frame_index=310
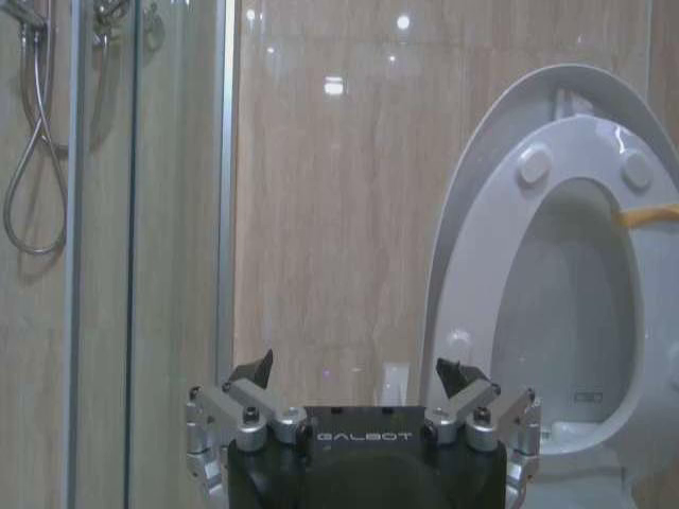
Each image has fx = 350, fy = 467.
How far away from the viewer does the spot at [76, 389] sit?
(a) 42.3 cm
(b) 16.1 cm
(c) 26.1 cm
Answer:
a
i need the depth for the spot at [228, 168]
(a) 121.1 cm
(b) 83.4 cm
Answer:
b
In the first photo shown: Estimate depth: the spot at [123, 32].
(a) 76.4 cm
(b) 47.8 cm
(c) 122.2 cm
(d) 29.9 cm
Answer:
b
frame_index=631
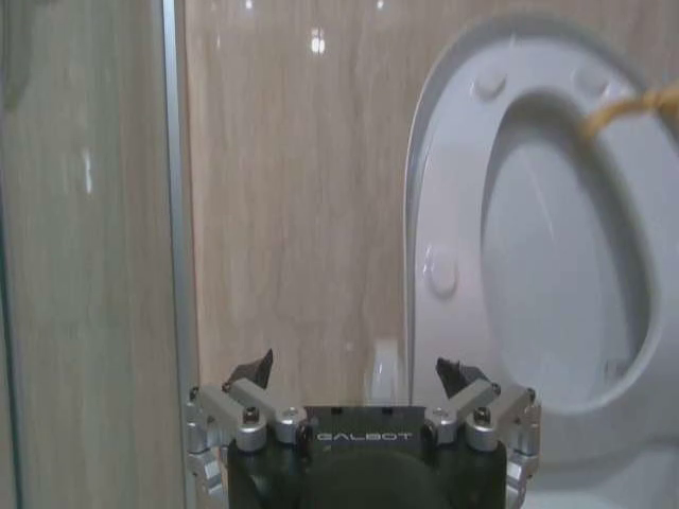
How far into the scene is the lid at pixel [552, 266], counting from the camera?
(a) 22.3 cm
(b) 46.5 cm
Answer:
b
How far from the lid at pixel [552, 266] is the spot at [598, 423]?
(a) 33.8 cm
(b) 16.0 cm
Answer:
b
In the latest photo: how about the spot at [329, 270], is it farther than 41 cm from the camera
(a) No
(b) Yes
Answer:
b
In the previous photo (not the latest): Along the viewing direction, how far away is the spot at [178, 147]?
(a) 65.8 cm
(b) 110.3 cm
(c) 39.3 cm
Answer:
a
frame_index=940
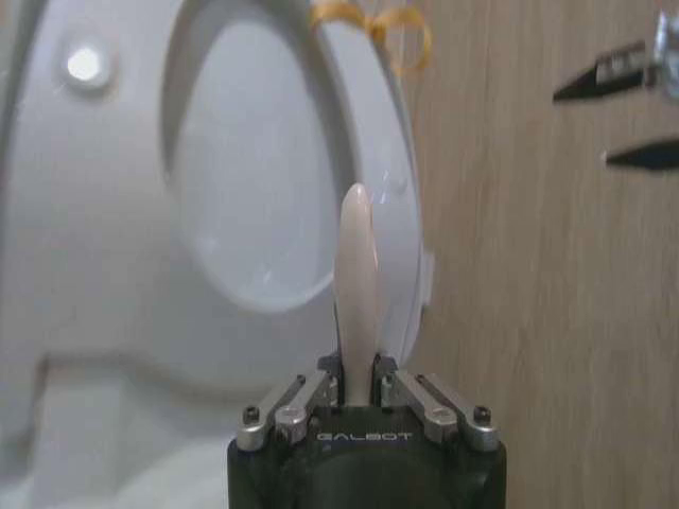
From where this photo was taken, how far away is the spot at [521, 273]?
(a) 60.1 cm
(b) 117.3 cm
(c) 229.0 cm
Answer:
a
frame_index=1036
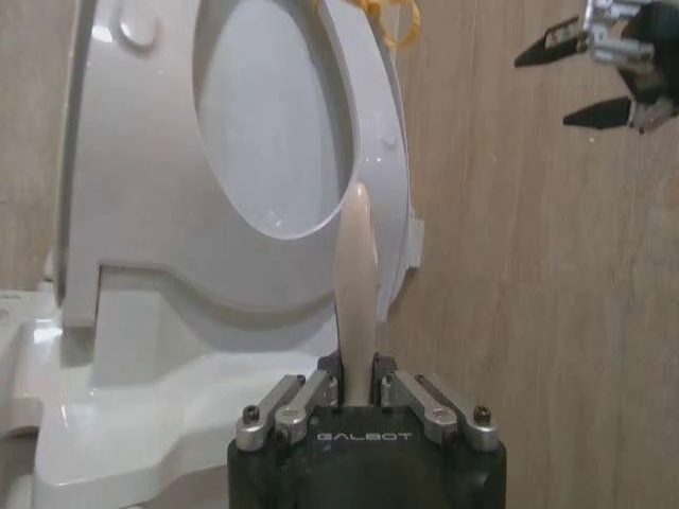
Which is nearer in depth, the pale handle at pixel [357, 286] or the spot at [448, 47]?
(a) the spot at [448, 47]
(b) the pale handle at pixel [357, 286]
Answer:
b
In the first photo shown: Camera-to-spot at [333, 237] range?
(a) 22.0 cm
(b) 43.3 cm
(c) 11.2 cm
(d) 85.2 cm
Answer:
d
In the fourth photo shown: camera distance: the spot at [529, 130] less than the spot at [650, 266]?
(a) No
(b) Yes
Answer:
a
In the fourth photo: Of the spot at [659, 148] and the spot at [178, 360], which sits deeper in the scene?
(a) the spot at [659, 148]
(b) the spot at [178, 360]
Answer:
a
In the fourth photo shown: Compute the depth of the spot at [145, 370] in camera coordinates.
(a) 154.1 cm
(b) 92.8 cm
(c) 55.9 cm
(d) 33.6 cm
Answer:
d
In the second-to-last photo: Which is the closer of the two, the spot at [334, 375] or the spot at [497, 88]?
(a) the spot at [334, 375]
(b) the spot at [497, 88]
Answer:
a
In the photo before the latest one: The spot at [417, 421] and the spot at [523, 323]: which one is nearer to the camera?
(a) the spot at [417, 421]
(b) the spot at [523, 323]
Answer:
a
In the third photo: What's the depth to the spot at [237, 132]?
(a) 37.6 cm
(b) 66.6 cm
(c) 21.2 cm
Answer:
a
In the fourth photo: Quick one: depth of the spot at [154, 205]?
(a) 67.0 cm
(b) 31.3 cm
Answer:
b
